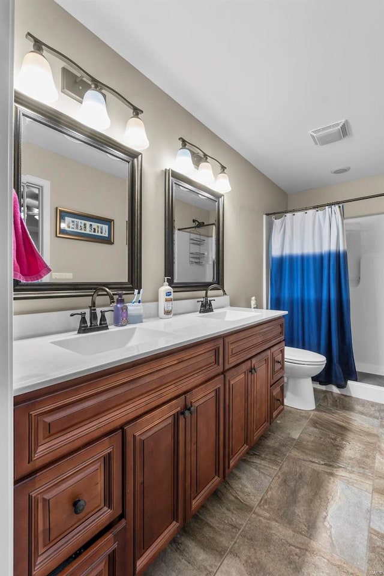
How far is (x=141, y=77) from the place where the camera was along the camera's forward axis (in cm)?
158

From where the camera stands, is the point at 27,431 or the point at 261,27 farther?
the point at 261,27

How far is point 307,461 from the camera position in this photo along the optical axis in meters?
1.63

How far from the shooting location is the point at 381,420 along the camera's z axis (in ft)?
6.95

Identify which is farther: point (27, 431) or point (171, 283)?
point (171, 283)

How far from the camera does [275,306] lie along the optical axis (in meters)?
3.05

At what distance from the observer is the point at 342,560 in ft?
3.49

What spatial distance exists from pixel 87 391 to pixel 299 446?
1651 millimetres

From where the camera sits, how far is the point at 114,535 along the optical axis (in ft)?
2.61

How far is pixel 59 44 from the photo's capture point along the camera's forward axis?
1199 millimetres

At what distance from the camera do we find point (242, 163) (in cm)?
261

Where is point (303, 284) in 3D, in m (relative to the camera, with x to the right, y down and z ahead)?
(1.20, -0.04, 2.87)

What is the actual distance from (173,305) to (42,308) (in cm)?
81

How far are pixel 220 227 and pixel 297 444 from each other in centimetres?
170

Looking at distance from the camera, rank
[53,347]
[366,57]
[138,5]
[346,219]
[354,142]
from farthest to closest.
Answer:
[346,219]
[354,142]
[366,57]
[138,5]
[53,347]

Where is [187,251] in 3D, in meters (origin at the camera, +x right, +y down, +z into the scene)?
(-0.03, -0.26, 1.93)

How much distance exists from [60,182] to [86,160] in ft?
0.65

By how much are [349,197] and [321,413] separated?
8.10ft

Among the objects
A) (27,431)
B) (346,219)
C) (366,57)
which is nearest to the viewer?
(27,431)

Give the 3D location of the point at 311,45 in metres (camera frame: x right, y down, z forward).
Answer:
(0.64, -1.29, 1.41)

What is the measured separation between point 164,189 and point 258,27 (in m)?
0.93

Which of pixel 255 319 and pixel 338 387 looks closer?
pixel 255 319

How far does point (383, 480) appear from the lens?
148 cm
